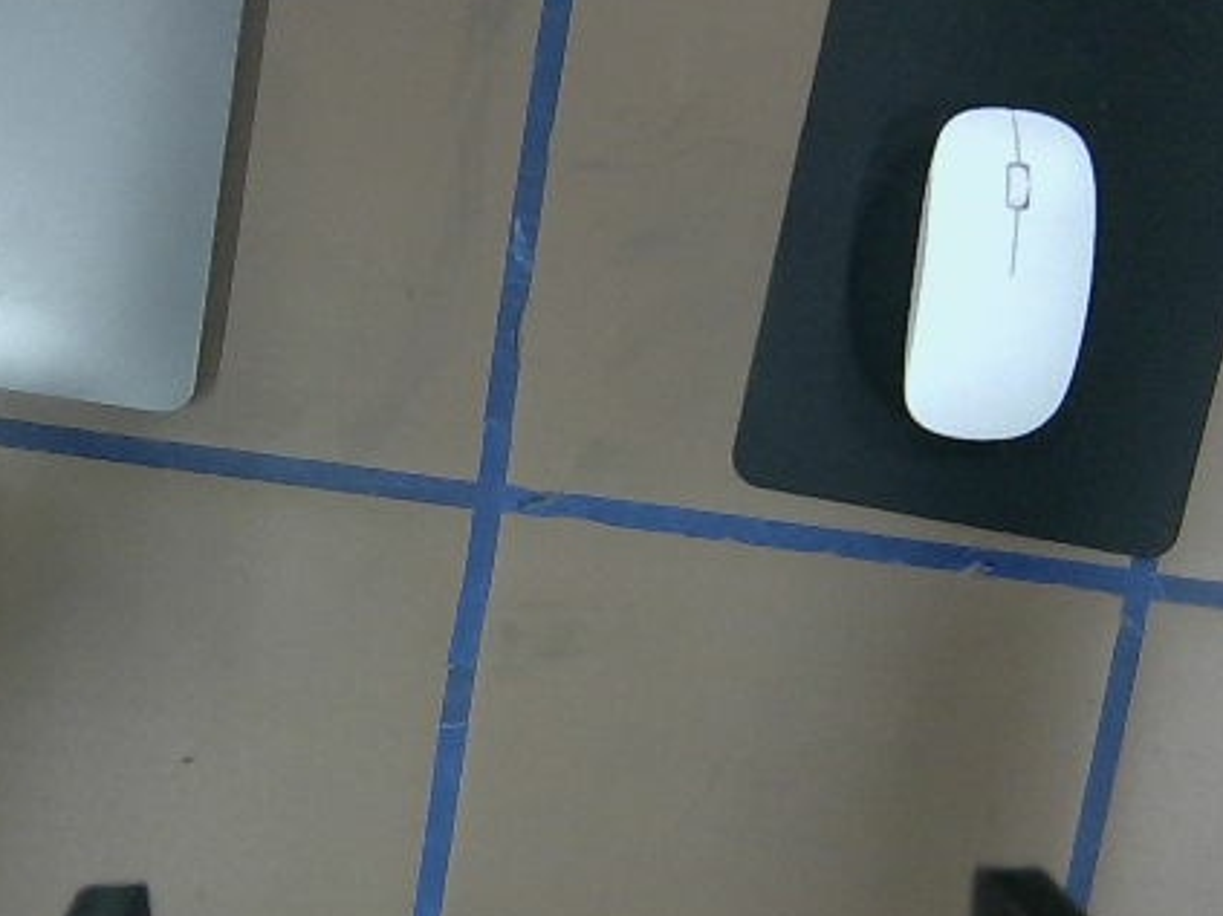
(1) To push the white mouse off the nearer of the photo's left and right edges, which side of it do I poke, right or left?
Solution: left
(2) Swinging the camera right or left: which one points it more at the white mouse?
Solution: right
